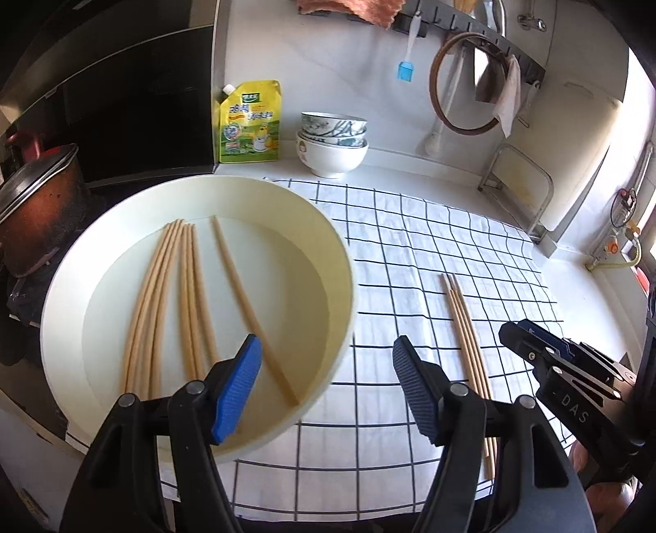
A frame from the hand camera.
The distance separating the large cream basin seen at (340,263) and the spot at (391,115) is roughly 0.433 metres.
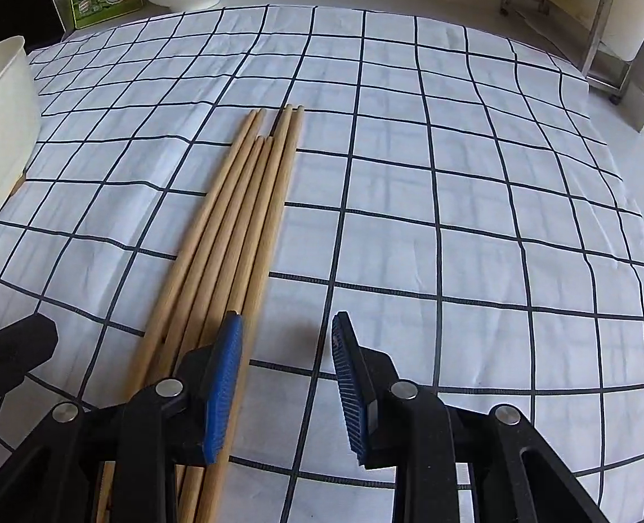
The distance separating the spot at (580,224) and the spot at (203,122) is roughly 0.242 metres.
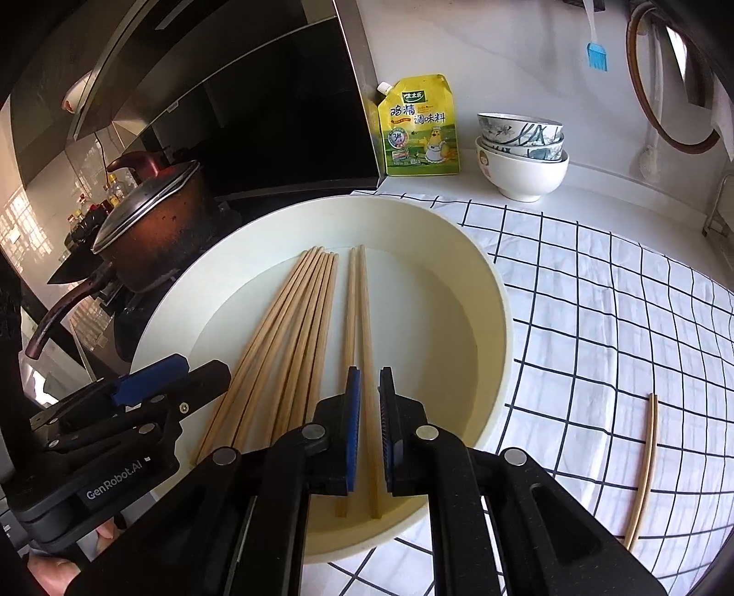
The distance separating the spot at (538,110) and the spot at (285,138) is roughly 0.423 metres.
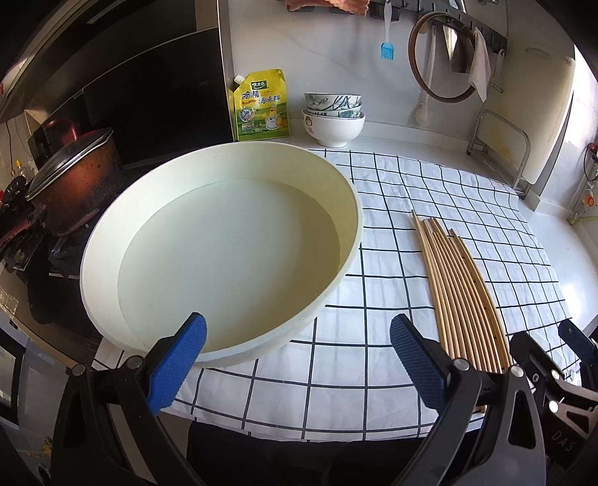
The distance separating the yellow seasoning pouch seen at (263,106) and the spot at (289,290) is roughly 0.455 metres.
